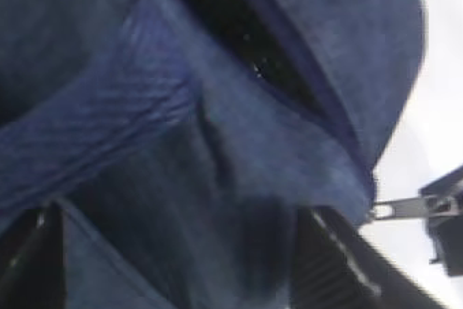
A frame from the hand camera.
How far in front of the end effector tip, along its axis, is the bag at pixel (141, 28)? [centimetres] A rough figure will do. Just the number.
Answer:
2
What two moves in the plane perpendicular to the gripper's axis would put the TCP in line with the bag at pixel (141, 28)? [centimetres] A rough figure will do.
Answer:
1 left, then 4 up
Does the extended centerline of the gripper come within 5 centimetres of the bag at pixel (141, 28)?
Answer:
yes
